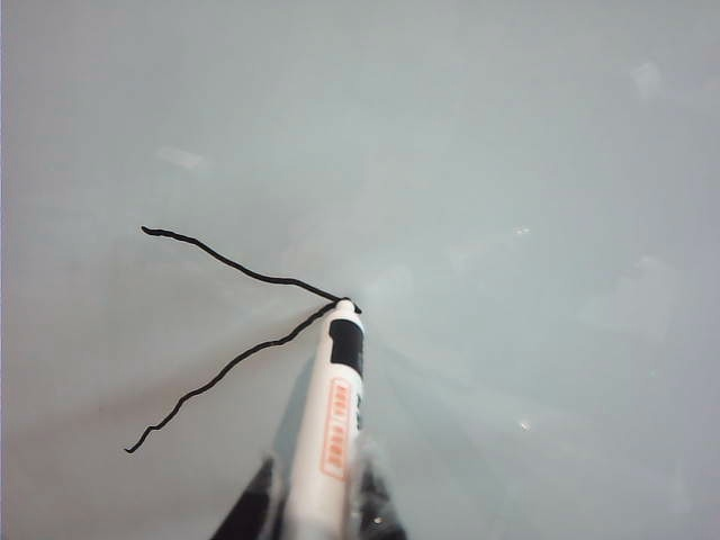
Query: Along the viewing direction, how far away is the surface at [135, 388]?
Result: Roughly 27 centimeters.
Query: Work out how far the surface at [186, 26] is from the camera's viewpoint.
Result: 23 centimeters.
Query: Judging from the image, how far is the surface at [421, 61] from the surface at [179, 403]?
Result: Around 20 centimeters.
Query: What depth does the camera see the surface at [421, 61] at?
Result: Roughly 21 centimeters.
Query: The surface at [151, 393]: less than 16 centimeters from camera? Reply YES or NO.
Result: NO
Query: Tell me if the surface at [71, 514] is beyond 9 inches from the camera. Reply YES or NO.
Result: YES
